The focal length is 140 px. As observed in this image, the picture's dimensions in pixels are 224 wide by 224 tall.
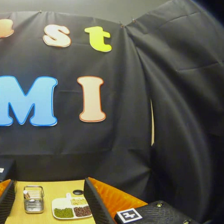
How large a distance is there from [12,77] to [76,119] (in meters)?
0.42

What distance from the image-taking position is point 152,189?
30.25 inches

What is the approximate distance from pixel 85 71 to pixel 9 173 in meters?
0.67

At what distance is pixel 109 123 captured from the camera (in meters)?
0.78

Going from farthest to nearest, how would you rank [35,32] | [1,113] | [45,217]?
[35,32] → [1,113] → [45,217]

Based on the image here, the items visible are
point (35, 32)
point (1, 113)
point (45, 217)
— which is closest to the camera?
point (45, 217)

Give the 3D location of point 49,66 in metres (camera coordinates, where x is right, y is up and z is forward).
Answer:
(-0.310, 0.285, 0.661)

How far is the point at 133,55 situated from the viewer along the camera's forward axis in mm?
912

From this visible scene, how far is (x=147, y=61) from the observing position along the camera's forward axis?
868 mm

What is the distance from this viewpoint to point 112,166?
0.75 m

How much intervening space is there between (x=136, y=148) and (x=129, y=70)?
0.53 metres

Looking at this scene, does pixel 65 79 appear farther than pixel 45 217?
Yes

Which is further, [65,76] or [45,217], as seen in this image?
[65,76]

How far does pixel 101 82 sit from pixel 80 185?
631 mm

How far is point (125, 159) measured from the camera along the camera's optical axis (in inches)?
30.72

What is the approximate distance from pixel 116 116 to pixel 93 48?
1.607 feet

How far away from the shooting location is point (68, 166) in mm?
658

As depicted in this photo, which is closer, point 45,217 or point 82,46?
point 45,217

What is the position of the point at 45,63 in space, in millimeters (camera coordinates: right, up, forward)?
(-327, 304, 653)

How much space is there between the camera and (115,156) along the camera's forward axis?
766 millimetres

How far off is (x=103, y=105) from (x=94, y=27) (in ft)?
2.16

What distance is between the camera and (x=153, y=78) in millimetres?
839

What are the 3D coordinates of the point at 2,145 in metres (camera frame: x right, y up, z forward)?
(-0.520, -0.189, 0.513)
